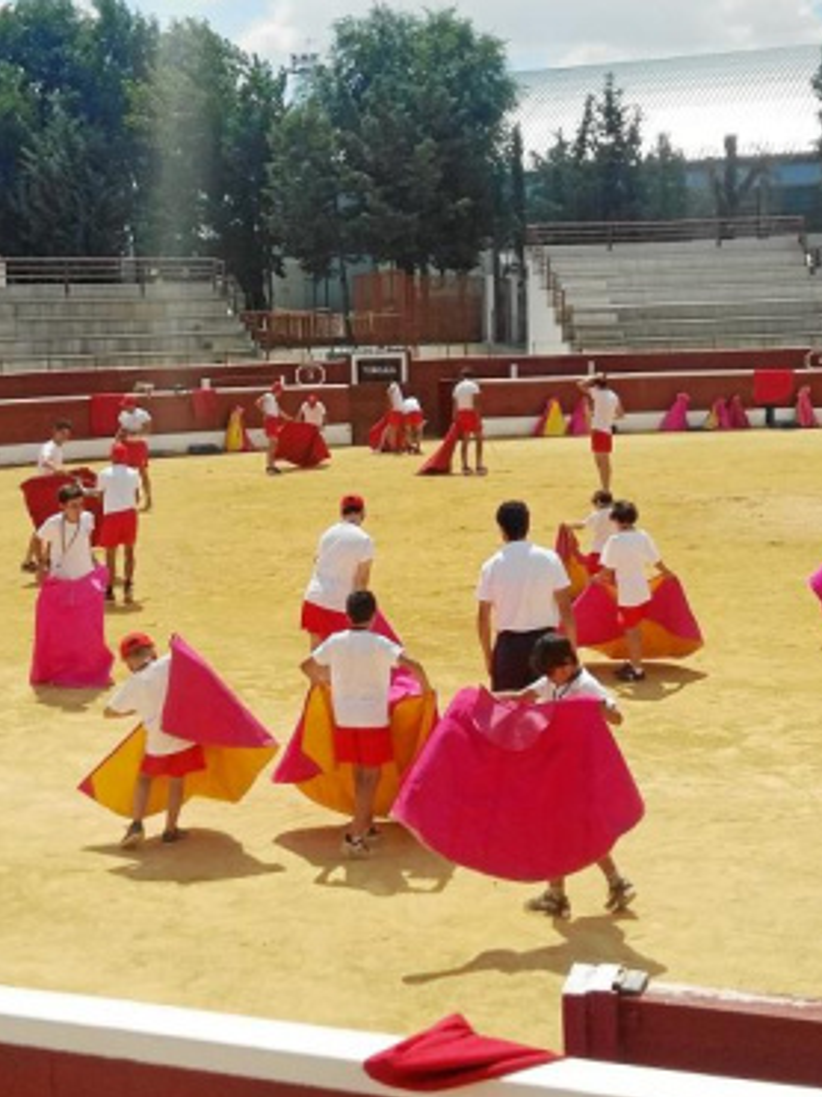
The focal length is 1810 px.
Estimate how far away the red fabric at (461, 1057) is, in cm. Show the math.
Opposite edges: (362, 1067), (559, 1057)
True span ≈ 35.6 cm
Span in pixels = sqrt((559 - 362)^2 + (1067 - 1057)^2) = 197 px
Depth = focal length * true span / span in pixels = 1810 * 35.6 / 197 = 327.1 cm
